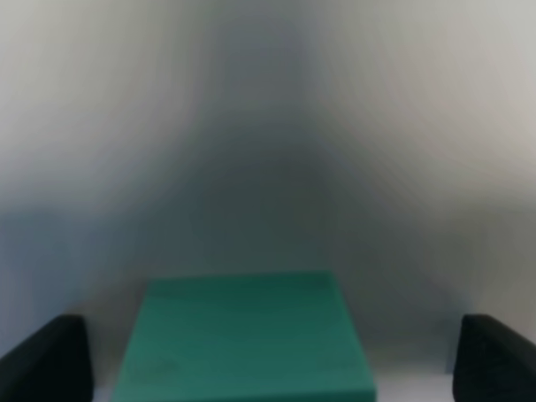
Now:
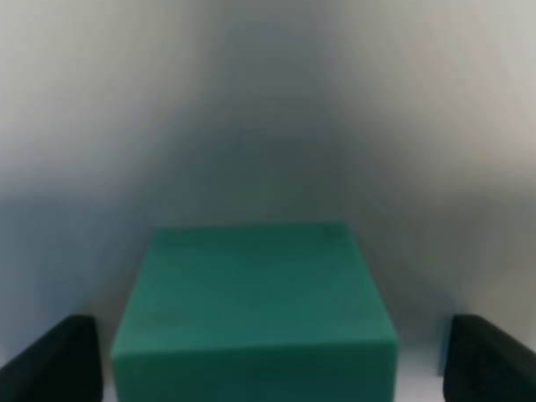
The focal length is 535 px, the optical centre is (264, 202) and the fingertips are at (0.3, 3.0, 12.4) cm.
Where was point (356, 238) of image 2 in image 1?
[341, 286]
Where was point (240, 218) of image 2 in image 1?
[231, 265]
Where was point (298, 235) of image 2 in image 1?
[287, 280]
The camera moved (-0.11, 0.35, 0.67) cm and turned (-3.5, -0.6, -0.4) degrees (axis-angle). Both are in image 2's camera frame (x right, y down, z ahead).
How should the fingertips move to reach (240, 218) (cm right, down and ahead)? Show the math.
Same point in image 1: (231, 265)
Lens distortion: small
With the camera's turn undone = (231, 265) rotated by (3.5, 0.6, 0.4) degrees = (236, 232)
Shift in y = 232 − 218 = 14 px
Pixels from centre = 232 − 202 = 30 px
Depth = (focal length × move down − pixels from centre × move ahead) / shift = (535 × 0.35 − 30 × 0.67) / 14 = (187.25 − 20.1) / 14 = 167.15 / 14 = 11.9 cm
Right of the camera = (x − centre x) × depth / focal length = (240 − 264) × 11.9 / 535 = -0.5 cm
Down from the camera = (y − centre y) × depth / focal length = (218 − 202) × 11.9 / 535 = 0.4 cm
From the fingertips = (right, down, depth) − fingertips = (-0.5, 0.4, 11.9) − (0.3, 3.0, 12.4) = (-0.8, -2.6, -0.5) cm
If I closed now, would that point be between the fingertips? no
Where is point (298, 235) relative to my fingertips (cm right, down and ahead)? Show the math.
Same point in image 1: (287, 280)
Lens distortion: small, but there's too little parallax to triangulate reliably
Depth by eye ≈ 10.9 cm
Right of the camera = (x − centre x) × depth / focal length = (298 − 264) × 10.9 / 535 = 0.7 cm
Down from the camera = (y − centre y) × depth / focal length = (235 − 202) × 10.9 / 535 = 0.7 cm
From the fingertips = (right, down, depth) − fingertips = (0.7, 0.7, 10.9) − (0.3, 3.0, 12.4) = (0.4, -2.3, -1.5) cm
If I closed now, would that point be between the fingertips? no
